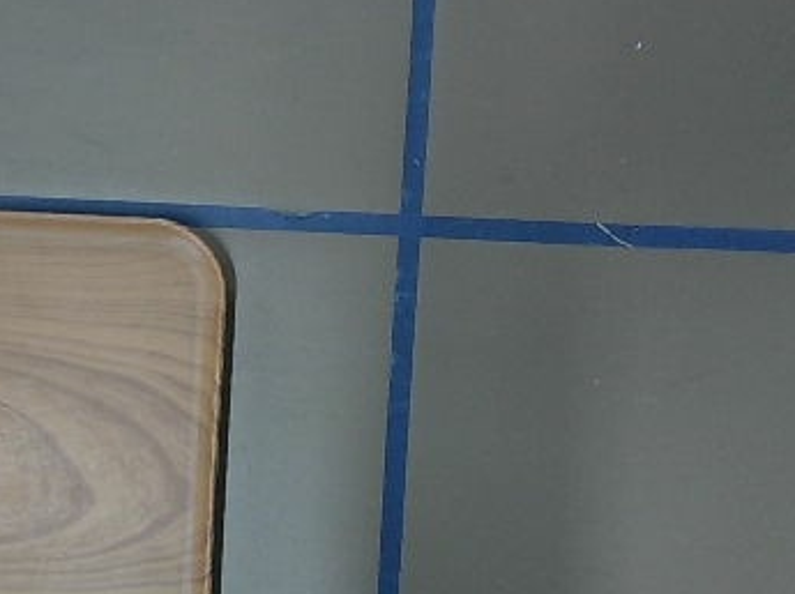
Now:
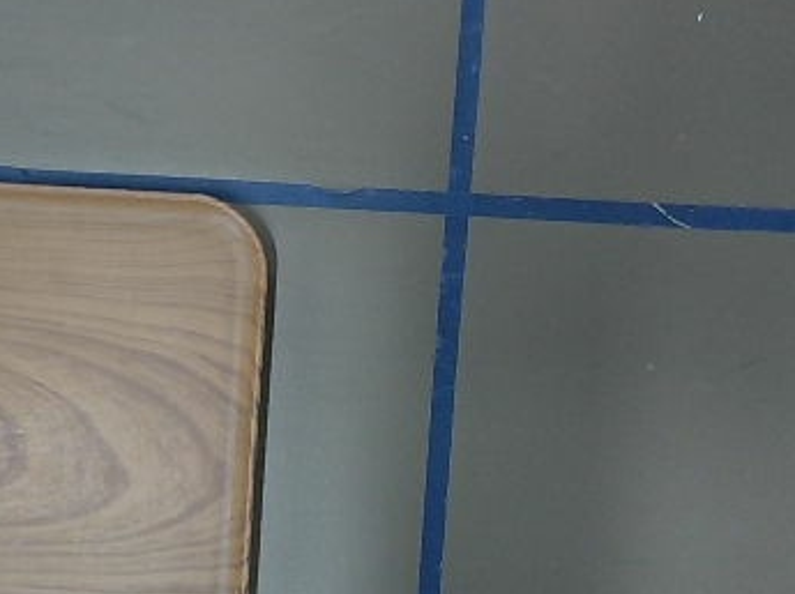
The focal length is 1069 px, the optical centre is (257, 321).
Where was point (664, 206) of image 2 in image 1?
[608, 226]
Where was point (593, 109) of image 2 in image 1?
[538, 133]
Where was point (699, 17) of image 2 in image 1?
[637, 45]
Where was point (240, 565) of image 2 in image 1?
[203, 579]
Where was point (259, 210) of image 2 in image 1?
[218, 233]
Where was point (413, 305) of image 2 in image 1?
[368, 323]
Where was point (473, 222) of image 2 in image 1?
[425, 242]
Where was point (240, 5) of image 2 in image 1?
[198, 36]
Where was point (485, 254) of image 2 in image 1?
[436, 274]
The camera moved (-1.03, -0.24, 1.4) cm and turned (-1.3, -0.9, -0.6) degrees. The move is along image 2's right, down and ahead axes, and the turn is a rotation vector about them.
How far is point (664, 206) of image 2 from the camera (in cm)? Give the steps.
In image 1: (608, 226)
Lens distortion: small
Without the rotation = (608, 226) rotated by (1.3, 0.9, 0.6) degrees = (629, 205)
Parallax in x = 629 − 664 = -35 px
Pixels from centre = 629 − 257 = 372 px
Depth = (focal length × move right − pixels from centre × move ahead) / parallax = (1069 × (-1.03) − 372 × 1.4) / (-35) = (-1101.07 − 520.8) / (-35) = -1621.87 / (-35) = 46.3 cm
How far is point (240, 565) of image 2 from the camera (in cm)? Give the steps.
In image 1: (203, 579)
Lens distortion: small
Without the rotation = (203, 579) rotated by (1.3, 0.9, 0.6) degrees = (218, 553)
Parallax in x = 218 − 240 = -22 px
Pixels from centre = 218 − 257 = -39 px
Depth = (focal length × move right − pixels from centre × move ahead) / parallax = (1069 × (-1.03) − (-39) × 1.4) / (-22) = (-1101.07 − (-54.6)) / (-22) = -1046.47 / (-22) = 47.6 cm
